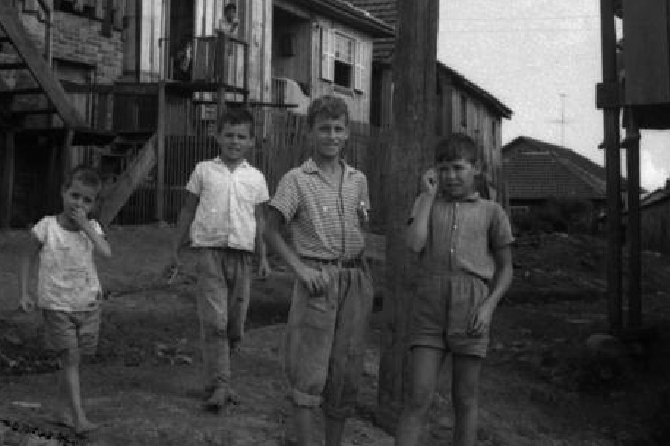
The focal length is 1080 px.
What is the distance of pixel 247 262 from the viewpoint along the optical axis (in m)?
6.47

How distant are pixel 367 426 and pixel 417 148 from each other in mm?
1808

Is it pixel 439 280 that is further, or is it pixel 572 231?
pixel 572 231

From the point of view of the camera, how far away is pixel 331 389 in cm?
515

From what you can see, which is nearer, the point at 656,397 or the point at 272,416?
the point at 272,416

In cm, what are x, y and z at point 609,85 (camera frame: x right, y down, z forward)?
(252, -126, 994)

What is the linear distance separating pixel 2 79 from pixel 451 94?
18.3 metres

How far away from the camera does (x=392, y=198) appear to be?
6.81 meters

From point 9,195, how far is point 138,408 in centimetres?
1097

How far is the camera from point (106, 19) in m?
18.7

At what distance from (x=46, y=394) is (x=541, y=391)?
4273 millimetres

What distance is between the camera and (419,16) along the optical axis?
6790mm

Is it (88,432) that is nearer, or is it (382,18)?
(88,432)

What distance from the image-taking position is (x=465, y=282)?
4854 millimetres

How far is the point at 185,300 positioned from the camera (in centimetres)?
1072

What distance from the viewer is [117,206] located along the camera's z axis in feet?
50.2

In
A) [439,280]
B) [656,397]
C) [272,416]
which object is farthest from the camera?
[656,397]

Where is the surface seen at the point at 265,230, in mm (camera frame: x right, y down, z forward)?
(-342, 36, 5285)

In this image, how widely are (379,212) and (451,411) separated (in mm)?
14071

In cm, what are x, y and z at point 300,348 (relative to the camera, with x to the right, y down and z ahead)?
(-16, 59, 507)

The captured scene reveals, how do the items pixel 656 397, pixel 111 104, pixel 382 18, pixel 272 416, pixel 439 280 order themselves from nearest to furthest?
pixel 439 280
pixel 272 416
pixel 656 397
pixel 111 104
pixel 382 18

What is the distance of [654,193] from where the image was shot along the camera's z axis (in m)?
42.2

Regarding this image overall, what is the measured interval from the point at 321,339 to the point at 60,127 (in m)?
11.6
